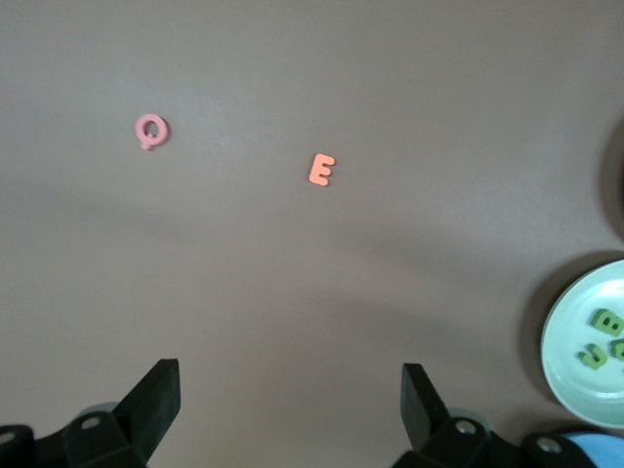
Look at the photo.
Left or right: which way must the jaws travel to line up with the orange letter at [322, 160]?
right
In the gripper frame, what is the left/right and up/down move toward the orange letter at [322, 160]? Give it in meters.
right 0.017m and up 0.124m
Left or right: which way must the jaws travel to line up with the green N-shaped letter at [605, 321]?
right
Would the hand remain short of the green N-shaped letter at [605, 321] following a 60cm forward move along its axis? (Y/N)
N
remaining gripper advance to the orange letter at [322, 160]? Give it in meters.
approximately 0.254m
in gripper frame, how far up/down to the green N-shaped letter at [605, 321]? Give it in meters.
down 0.057m
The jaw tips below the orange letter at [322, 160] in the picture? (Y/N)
Y
